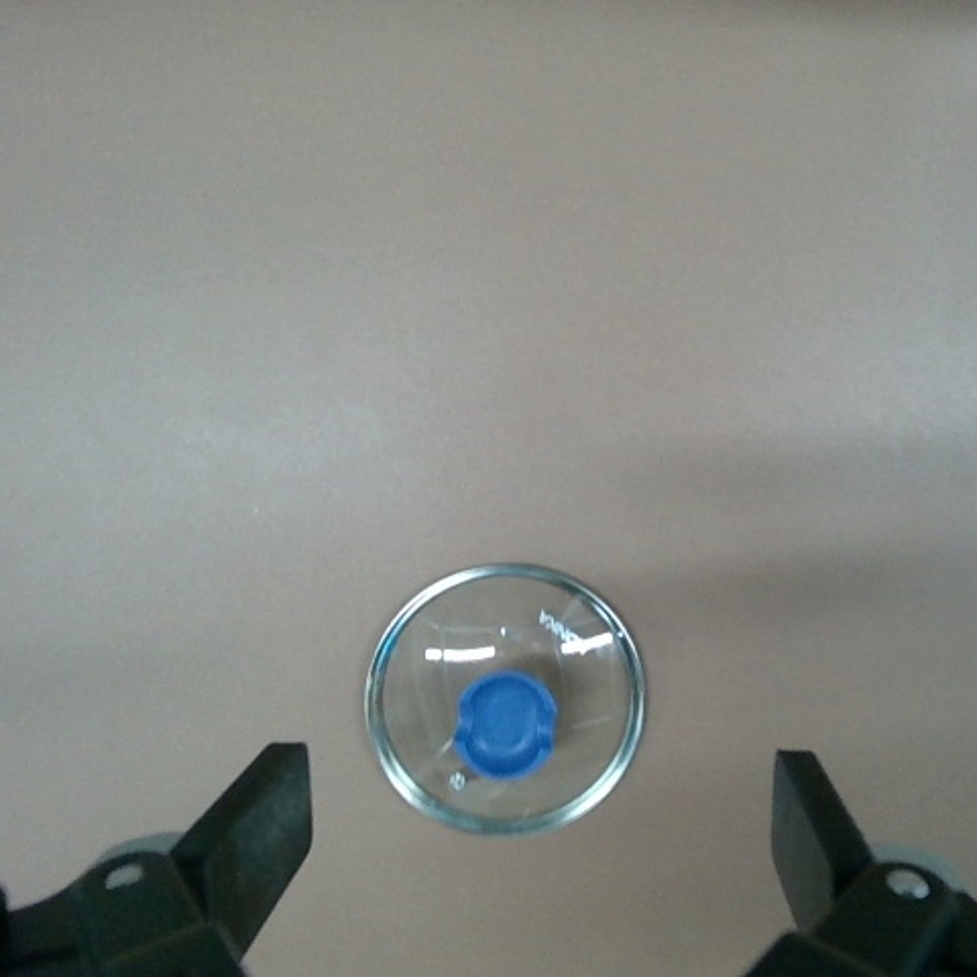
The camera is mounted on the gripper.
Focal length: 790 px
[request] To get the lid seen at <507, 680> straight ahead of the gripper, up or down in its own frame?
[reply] Down
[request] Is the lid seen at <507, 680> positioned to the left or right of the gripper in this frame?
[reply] Left
